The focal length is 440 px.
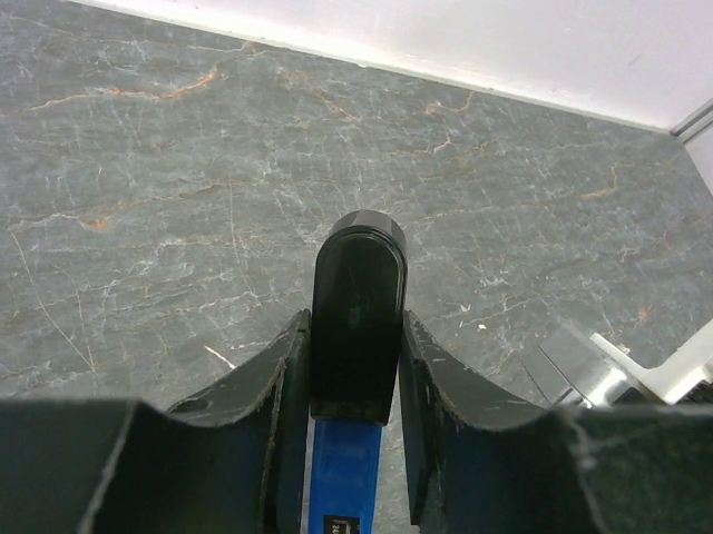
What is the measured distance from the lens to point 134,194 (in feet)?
1.23

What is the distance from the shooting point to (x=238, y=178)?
16.39 inches

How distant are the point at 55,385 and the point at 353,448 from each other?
0.26m

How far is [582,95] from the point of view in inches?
26.81

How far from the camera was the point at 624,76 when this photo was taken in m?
0.66

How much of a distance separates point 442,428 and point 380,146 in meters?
0.45

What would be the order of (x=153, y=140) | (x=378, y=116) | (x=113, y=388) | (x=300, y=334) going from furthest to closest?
(x=378, y=116) > (x=153, y=140) > (x=113, y=388) > (x=300, y=334)

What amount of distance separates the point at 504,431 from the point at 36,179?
427 mm

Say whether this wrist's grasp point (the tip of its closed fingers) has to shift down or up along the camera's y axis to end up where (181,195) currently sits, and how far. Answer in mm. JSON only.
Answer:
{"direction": "up", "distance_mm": 85}

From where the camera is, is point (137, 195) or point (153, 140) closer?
point (137, 195)

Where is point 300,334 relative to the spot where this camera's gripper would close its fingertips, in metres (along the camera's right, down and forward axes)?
(-0.016, -0.001, -0.024)

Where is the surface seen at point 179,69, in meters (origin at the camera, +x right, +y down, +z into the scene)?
(-0.193, -0.209, 0.455)

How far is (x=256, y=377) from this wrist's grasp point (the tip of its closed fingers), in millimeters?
61

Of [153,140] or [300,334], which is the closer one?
[300,334]

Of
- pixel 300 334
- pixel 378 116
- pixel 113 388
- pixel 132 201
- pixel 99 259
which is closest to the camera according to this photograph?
pixel 300 334

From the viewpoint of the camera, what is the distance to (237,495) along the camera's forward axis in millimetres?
61

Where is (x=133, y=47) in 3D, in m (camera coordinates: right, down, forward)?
(-0.239, -0.230, 0.449)

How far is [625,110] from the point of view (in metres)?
0.72

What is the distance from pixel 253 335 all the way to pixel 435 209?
0.795ft

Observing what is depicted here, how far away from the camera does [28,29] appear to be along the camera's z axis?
0.42 m

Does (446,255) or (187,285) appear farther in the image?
(446,255)

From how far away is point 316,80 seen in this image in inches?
20.26

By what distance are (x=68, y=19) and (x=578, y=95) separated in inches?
26.83

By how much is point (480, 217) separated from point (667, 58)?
0.43 m

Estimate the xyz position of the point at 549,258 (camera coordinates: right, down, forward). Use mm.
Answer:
(217, -11, 505)

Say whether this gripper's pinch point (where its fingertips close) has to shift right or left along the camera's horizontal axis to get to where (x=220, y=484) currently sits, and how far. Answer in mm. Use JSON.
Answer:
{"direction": "left", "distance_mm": 16}

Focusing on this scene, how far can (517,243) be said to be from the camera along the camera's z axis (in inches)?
19.67
